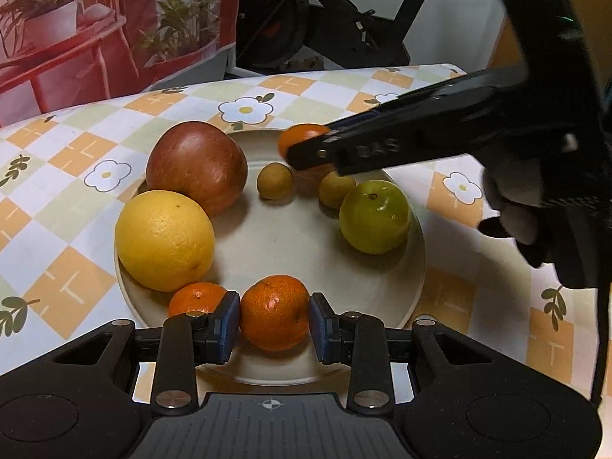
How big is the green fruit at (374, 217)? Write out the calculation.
Physical span ≈ 4.8 cm
Opposite edges: (374, 179), (374, 255)
Span in the image = 255 - 179 = 76 px
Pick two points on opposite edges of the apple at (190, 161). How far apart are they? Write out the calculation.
Physical span ≈ 6.4 cm
Opposite edges: (154, 145), (244, 187)
Span in the image = √((244 - 154)² + (187 - 145)²) = 99 px
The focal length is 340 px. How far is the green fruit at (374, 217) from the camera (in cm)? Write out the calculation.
Distance from the camera = focal length × physical span / span in the image = 340 × 4.8 / 76 = 21.5 cm
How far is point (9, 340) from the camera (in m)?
0.16
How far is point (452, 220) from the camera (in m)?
0.25
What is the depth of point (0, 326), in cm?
16.6
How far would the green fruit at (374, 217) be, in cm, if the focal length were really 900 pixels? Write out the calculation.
Distance from the camera = focal length × physical span / span in the image = 900 × 4.8 / 76 = 56.8 cm
